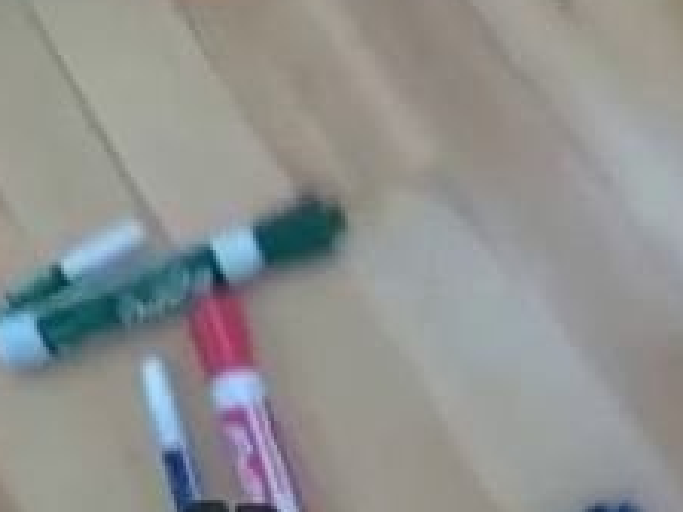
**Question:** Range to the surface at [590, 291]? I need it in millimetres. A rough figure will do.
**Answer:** 315 mm

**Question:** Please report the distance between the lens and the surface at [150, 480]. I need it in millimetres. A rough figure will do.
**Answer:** 314 mm

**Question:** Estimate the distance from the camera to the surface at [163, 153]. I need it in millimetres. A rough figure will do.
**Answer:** 342 mm

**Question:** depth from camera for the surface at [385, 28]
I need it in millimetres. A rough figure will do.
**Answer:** 344 mm

